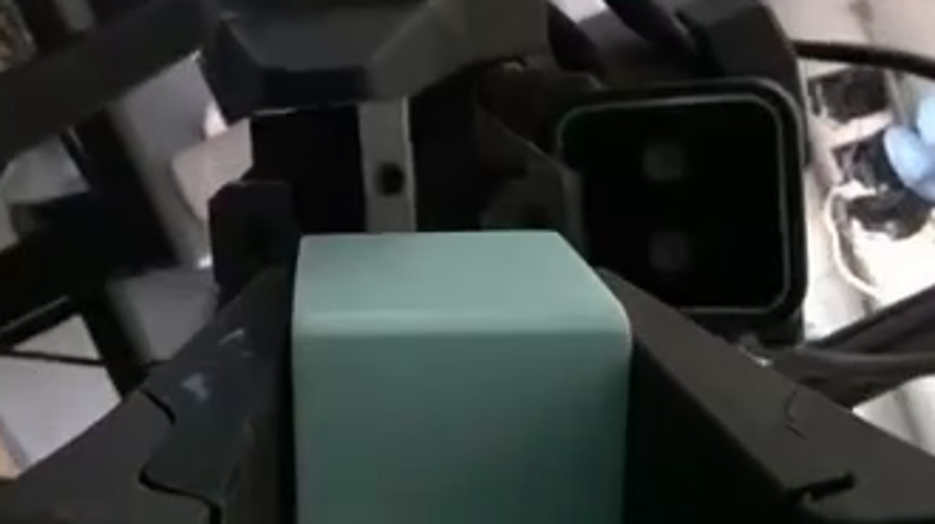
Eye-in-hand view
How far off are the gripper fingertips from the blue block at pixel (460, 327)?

3.1 cm

